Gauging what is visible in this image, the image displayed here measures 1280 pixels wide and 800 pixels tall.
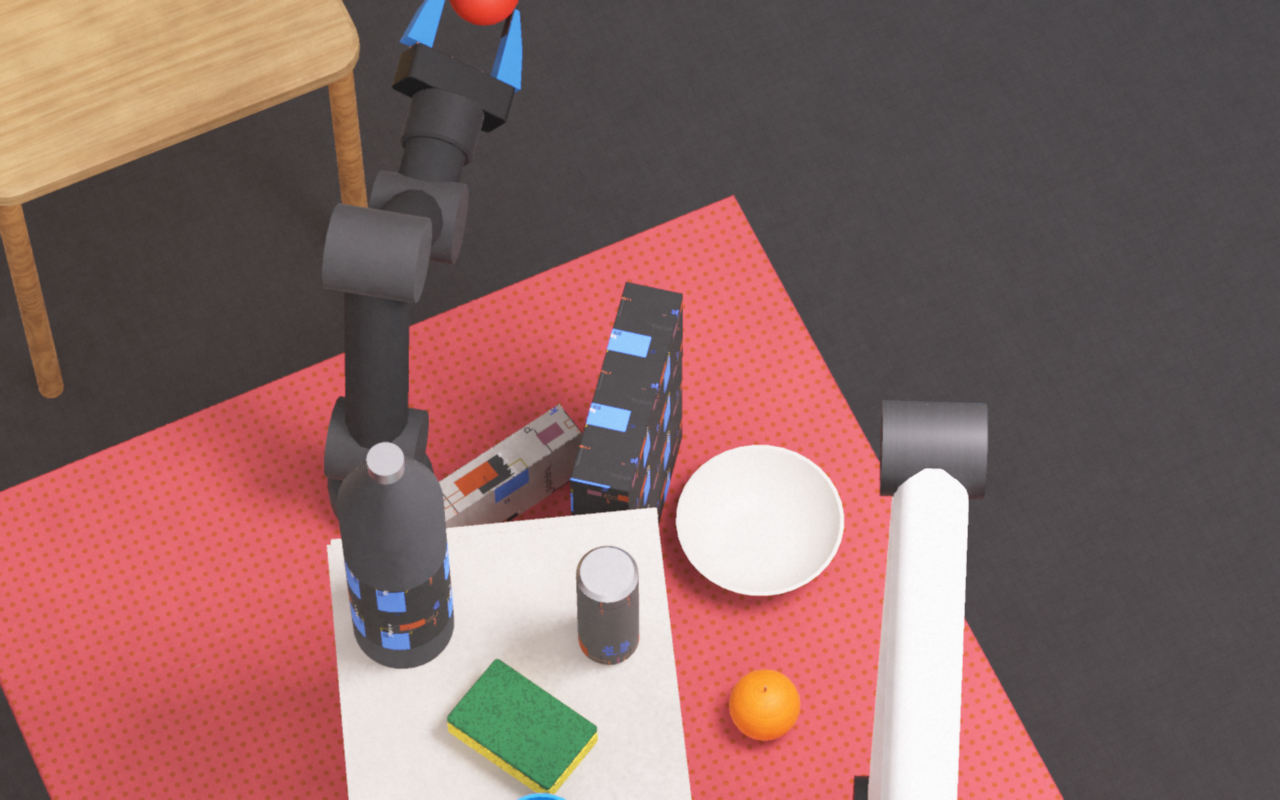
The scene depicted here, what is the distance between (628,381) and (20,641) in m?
0.645

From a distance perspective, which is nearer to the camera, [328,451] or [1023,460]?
[328,451]

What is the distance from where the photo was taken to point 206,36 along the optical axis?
16.875 ft

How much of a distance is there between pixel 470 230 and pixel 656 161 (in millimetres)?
232

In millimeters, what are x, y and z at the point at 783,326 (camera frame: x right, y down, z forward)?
(138, -71, 4659)

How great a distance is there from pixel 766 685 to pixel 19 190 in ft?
3.627

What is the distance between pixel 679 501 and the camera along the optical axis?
451.8 centimetres

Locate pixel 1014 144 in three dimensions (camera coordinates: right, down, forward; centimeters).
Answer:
(43.3, -29.5, 561.1)

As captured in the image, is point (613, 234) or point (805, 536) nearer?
point (805, 536)

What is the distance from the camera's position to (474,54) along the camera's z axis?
567.2 centimetres

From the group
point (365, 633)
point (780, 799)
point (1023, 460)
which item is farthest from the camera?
point (1023, 460)

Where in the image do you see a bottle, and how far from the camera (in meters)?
[396,559], 3.980 meters

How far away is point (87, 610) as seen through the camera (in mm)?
4523

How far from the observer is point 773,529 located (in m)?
4.554

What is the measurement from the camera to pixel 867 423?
5.443 meters

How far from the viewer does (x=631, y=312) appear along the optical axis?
434.4cm

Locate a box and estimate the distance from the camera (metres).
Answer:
(513, 473), 4.492 metres

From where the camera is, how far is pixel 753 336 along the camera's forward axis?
15.270ft

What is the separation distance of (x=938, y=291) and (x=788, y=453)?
3.330 ft
